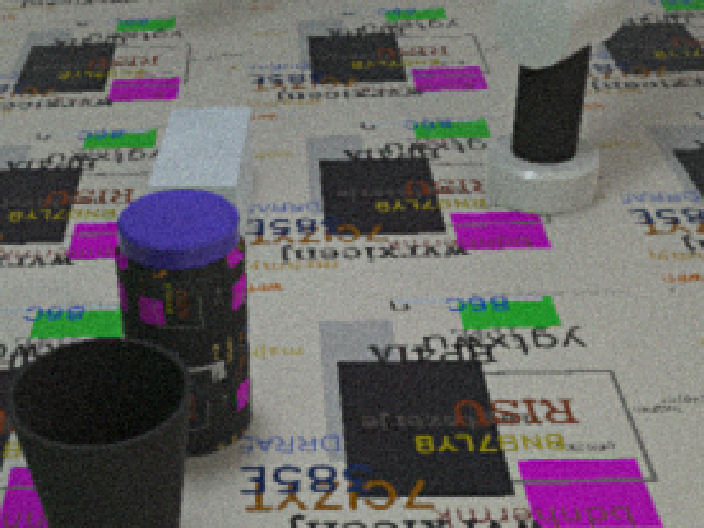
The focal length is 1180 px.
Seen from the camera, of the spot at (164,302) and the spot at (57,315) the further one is the spot at (57,315).
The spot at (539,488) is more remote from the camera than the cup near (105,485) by 0.124 m.
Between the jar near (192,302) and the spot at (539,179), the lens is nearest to the jar near (192,302).
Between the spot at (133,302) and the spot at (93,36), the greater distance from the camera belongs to the spot at (93,36).
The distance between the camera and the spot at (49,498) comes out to 0.540 m.
